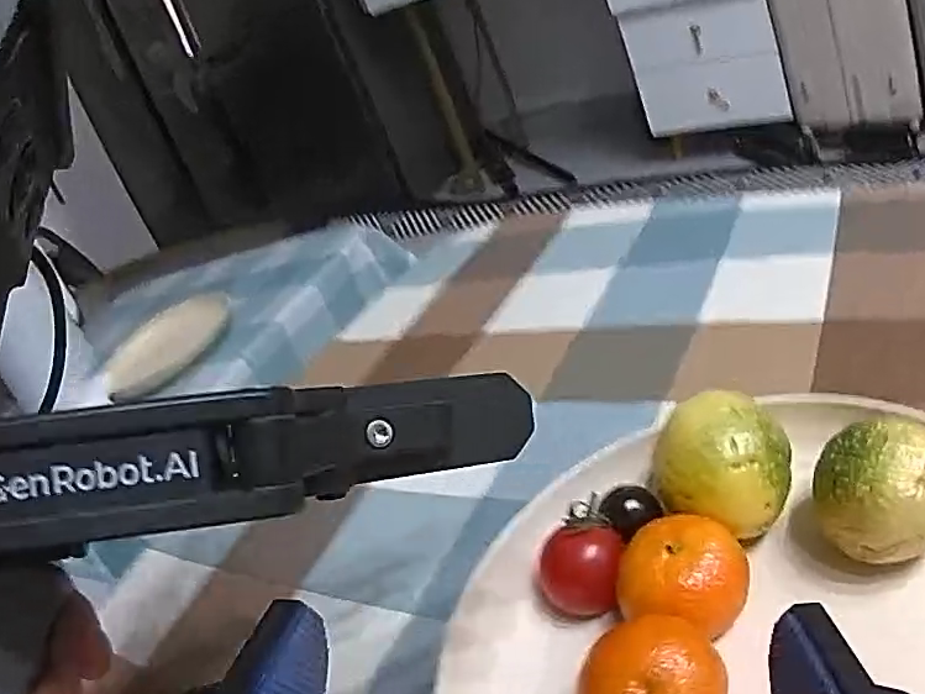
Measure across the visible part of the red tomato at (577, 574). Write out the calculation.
True span ≈ 3.1 cm
Edge pixels: (570, 617), (585, 527)
Span in the image = √((585 - 570)² + (617 - 527)²) = 91 px
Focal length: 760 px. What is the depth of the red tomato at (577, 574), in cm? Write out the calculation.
Depth = focal length · true span / span in the image = 760 · 3.1 / 91 = 25.9 cm
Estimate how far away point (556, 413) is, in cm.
36.4
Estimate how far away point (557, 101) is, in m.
2.223
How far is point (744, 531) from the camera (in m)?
0.243
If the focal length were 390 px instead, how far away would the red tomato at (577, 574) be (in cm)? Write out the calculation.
Depth = focal length · true span / span in the image = 390 · 3.1 / 91 = 13.3 cm
